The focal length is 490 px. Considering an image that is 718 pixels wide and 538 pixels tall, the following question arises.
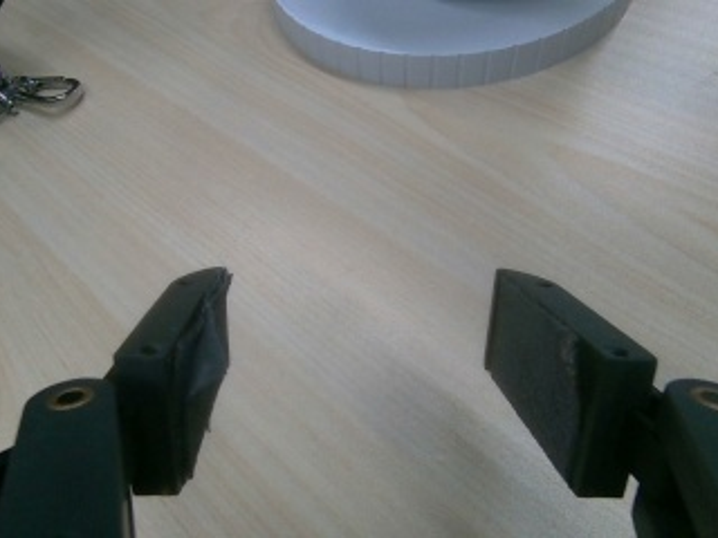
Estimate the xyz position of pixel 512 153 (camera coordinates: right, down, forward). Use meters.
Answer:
(0.055, -0.042, 0.183)

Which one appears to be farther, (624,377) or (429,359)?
(429,359)

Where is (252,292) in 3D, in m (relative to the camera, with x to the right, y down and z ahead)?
(-0.036, 0.008, 0.161)

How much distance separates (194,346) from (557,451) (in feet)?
0.201

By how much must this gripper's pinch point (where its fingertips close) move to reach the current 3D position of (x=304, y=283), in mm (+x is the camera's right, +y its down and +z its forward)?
(-17, -2, 49)

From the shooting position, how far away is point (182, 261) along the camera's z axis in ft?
0.556

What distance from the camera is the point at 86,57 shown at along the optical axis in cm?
23.4

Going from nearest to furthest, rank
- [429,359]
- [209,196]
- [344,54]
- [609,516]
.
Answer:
1. [609,516]
2. [429,359]
3. [209,196]
4. [344,54]

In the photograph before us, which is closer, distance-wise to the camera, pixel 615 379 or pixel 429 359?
pixel 615 379

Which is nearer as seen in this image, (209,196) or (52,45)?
(209,196)

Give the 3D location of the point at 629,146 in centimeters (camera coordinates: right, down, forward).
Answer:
(9.5, -4.3, 18.1)

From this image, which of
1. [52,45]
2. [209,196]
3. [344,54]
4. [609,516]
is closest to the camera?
[609,516]

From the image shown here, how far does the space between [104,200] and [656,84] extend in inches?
8.61

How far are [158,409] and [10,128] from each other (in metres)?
0.218

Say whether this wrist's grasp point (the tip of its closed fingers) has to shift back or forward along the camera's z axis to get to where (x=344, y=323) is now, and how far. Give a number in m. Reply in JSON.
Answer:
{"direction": "forward", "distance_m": 0.041}

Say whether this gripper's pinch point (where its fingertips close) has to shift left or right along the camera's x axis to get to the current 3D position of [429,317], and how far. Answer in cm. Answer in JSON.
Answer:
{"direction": "right", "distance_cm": 2.3}

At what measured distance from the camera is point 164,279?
0.545 ft

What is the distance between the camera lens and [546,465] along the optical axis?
0.131 meters

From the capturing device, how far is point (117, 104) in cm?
21.4

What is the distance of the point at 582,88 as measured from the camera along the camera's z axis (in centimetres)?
19.7

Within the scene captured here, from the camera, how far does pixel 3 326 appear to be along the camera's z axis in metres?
0.160

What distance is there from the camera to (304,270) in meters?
0.165

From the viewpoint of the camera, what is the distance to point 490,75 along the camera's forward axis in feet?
0.655

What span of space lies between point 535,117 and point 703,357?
9.9cm

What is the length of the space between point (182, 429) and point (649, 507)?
6.6cm

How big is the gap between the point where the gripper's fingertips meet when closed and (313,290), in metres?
0.050

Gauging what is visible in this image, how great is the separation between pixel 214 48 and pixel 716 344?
0.228m
